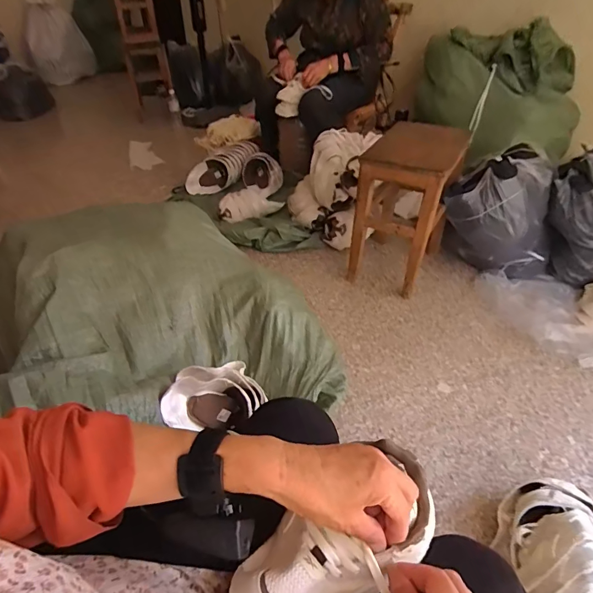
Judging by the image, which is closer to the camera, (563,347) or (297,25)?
(563,347)

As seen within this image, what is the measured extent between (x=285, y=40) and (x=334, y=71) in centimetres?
24.9

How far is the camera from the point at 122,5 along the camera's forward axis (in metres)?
2.043

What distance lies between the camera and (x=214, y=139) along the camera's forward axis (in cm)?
205.1

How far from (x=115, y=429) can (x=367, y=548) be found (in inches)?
9.22

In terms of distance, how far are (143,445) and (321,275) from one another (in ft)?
3.877

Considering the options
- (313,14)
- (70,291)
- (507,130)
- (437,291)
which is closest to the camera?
(70,291)

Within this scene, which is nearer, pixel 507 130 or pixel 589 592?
pixel 589 592

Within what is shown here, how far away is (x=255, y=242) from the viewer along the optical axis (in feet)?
4.817

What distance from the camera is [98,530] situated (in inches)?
12.46

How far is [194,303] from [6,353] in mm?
432

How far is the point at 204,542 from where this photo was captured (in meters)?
0.295

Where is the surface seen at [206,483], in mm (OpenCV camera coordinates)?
(-69, 144, 288)

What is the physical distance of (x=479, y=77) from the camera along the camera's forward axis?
1.701 meters

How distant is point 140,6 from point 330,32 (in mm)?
1011

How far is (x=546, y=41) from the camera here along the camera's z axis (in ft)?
5.623

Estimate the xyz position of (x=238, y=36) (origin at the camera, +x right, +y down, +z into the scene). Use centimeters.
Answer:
(-34.6, -145.8, 238.4)

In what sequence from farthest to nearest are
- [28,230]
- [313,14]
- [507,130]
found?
[507,130]
[313,14]
[28,230]

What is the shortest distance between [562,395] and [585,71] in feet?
6.292

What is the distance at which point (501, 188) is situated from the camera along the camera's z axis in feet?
4.002

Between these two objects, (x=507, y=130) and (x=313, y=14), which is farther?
(x=507, y=130)

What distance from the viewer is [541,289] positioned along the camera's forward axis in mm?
1317

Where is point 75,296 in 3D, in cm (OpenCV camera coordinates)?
(-47.4, 0.4, 81.6)
